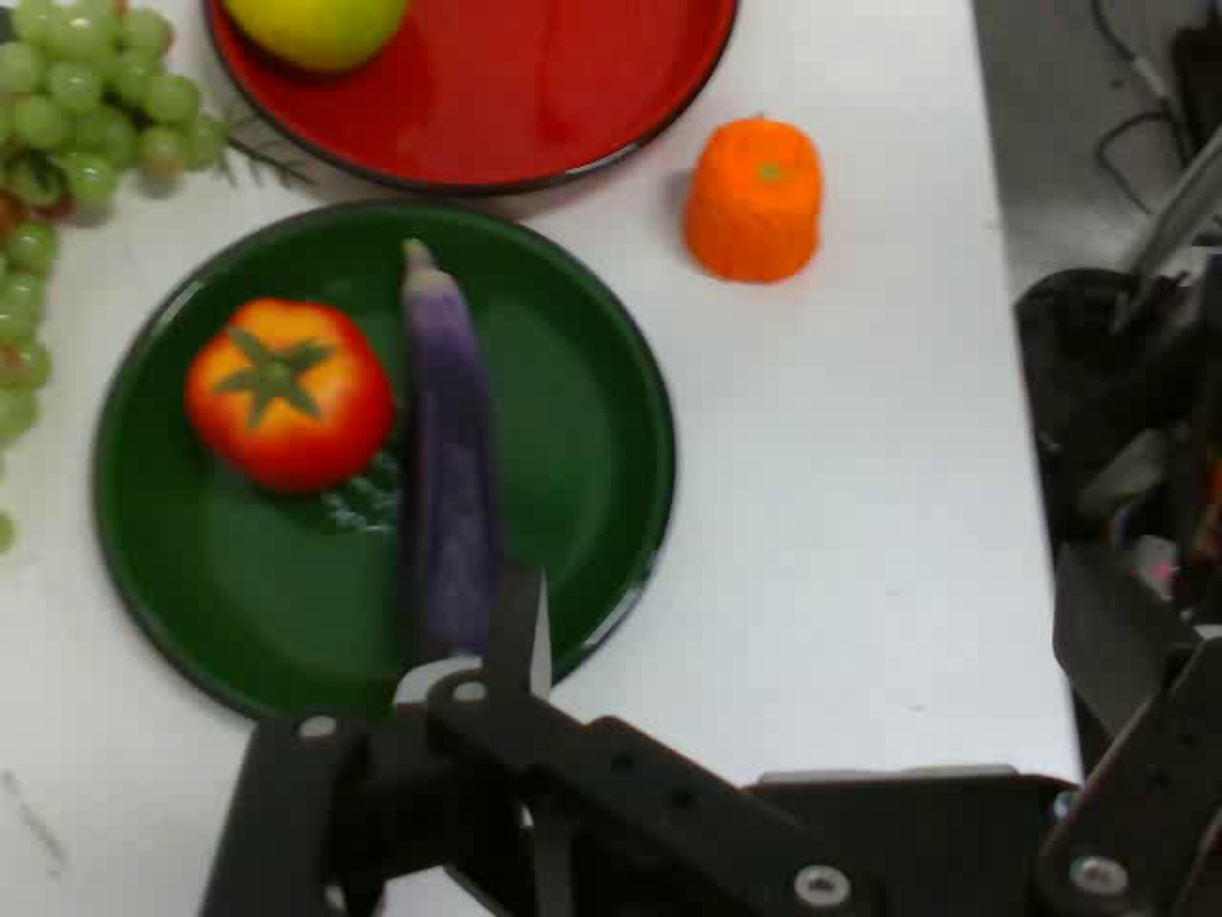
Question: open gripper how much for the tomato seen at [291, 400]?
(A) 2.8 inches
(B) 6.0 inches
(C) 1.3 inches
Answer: A

